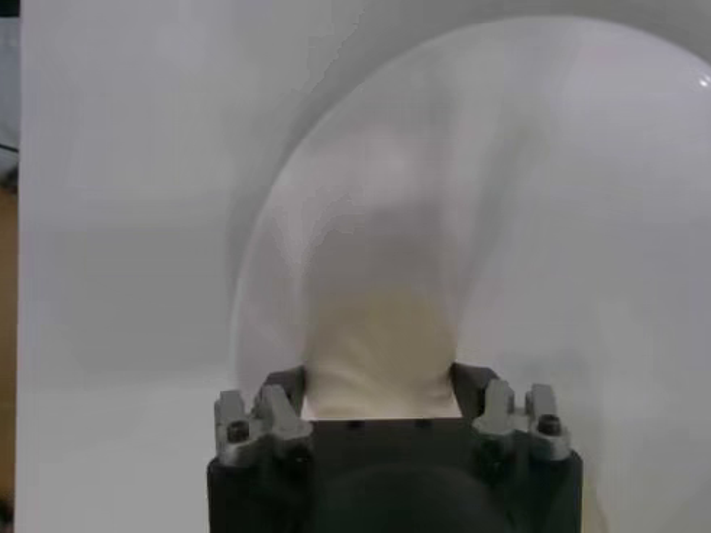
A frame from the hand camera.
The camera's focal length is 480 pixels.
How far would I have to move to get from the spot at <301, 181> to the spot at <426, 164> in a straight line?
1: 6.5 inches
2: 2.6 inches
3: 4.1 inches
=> 2
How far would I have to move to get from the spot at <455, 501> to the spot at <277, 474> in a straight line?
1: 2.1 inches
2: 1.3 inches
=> 1
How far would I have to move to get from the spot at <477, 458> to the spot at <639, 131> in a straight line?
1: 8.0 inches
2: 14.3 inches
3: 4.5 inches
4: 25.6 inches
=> 1
